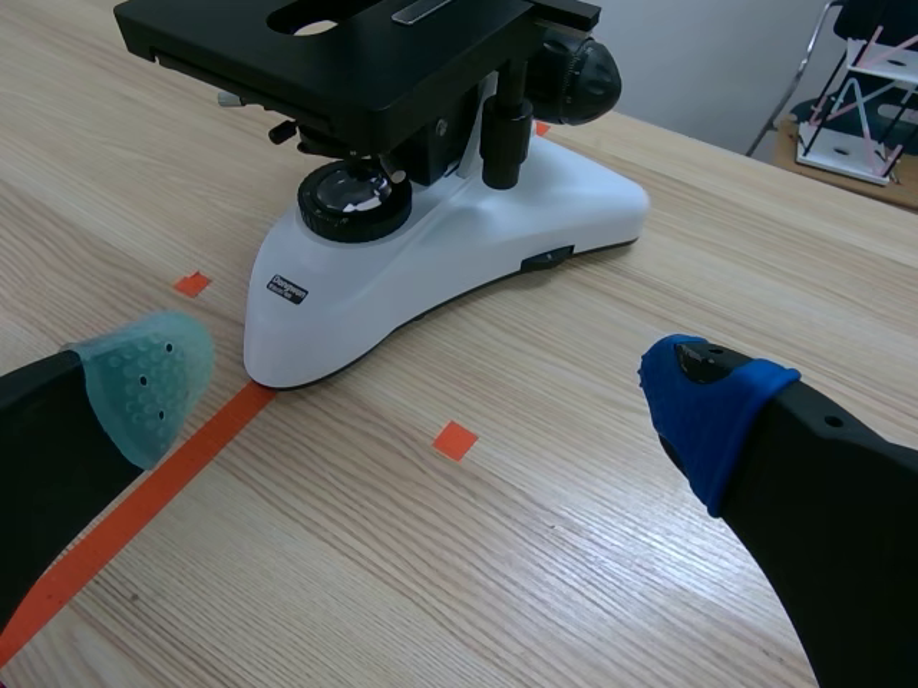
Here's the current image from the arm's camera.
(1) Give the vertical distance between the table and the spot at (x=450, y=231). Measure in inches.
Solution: 2.3
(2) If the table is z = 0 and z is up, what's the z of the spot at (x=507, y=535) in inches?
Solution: 0.0
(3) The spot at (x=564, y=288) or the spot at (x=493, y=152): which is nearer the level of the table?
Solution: spot at (x=564, y=288)
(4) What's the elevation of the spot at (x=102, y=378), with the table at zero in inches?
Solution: 8.3
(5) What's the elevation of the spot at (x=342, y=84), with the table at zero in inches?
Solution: 7.3
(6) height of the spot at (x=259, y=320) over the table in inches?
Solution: 1.7
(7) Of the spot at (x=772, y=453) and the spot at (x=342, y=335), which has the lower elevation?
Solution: spot at (x=342, y=335)
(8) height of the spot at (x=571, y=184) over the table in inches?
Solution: 2.1
